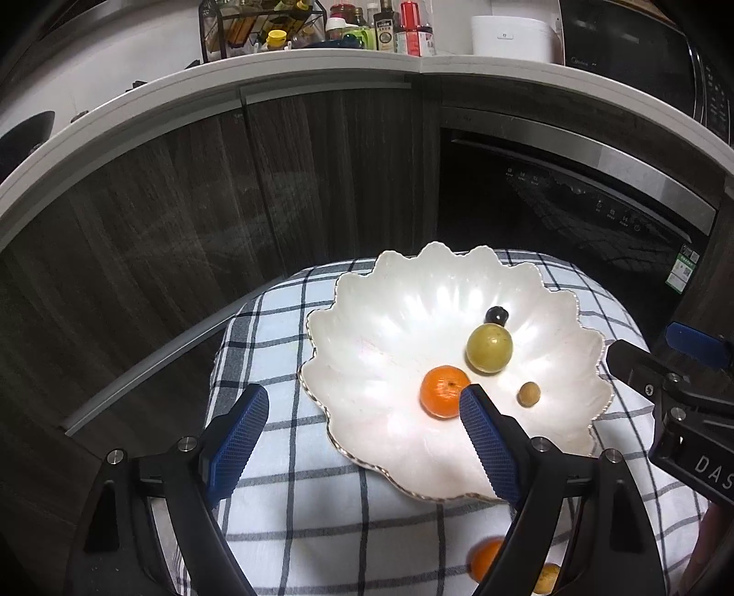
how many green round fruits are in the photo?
there is one green round fruit.
What's the camera's distance to the green round fruit at (489, 347)? Use a full sentence.
Relative to the camera, the green round fruit at (489, 347) sits at a depth of 24.2 centimeters.
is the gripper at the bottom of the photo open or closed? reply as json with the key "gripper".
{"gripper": "open"}
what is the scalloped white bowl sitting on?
a checked cloth
